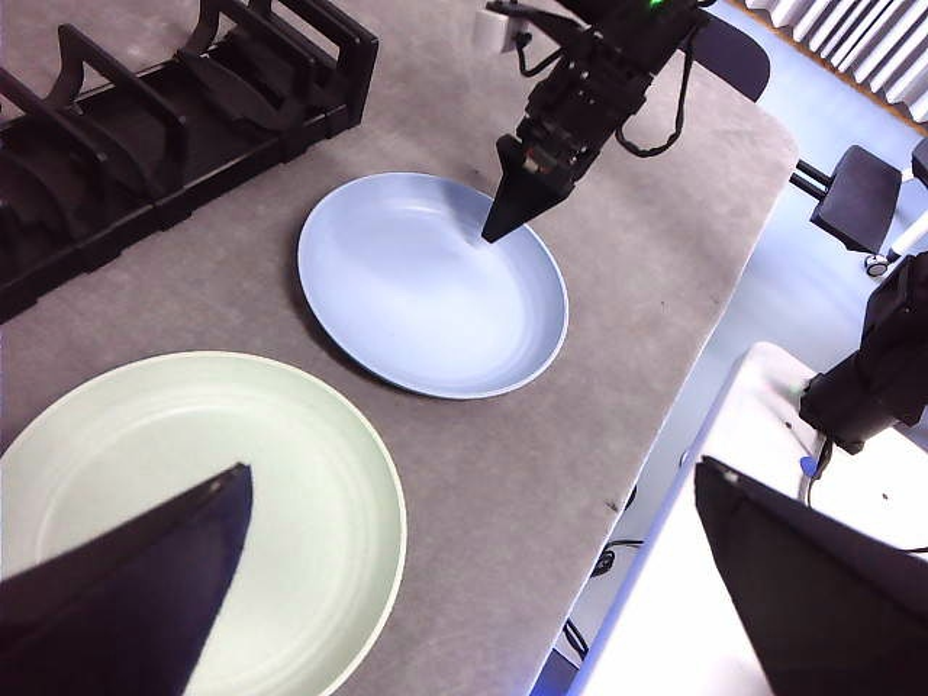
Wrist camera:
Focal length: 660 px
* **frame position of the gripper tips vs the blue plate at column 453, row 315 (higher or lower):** lower
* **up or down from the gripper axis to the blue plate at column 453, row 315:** down
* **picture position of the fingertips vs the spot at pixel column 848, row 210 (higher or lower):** lower
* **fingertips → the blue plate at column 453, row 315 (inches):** 14
